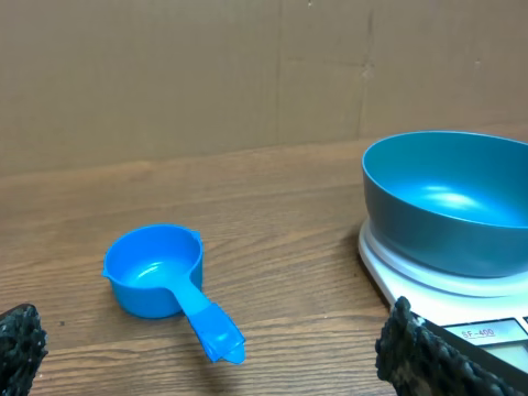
The bowl at (468, 190), left or right of the fingertips, and how much (meters)?

0.251 m right

How big is the gap between the gripper tips and the small blue scoop at (153, 265) (meters)?

0.270 m

Report the distance the bowl at (468, 190) lies ahead of the fingertips along the gripper's heading. Give it in meters.

0.255 m

how far ahead of the gripper tips is the scale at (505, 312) along its axis
Give it in meters.

0.130 m

Lateral offset direction of the scale relative to the TCP: left or right?

Right

